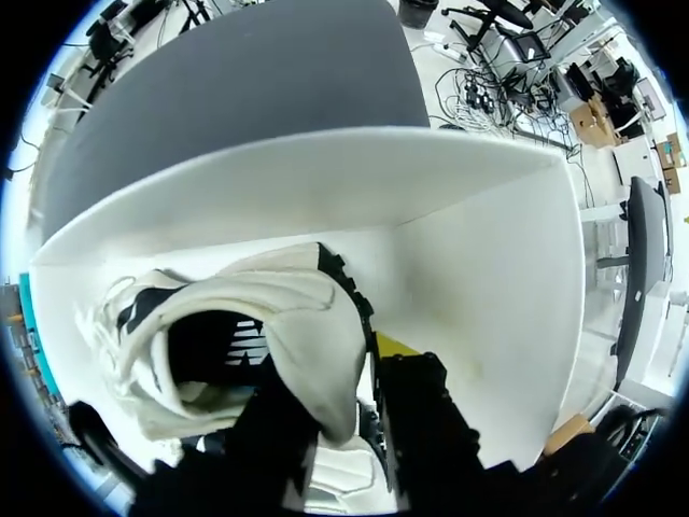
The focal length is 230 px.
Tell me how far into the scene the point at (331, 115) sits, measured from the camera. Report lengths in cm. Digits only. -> 17.1
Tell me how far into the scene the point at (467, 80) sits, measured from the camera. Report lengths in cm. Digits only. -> 94.1
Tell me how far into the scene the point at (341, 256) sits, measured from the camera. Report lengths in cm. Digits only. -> 16.6
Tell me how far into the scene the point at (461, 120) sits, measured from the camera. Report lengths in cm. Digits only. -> 94.3
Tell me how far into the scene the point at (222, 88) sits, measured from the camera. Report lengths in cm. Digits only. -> 16.7
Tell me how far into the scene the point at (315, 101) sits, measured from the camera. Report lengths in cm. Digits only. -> 17.1
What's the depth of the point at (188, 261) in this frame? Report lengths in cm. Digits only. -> 16.3
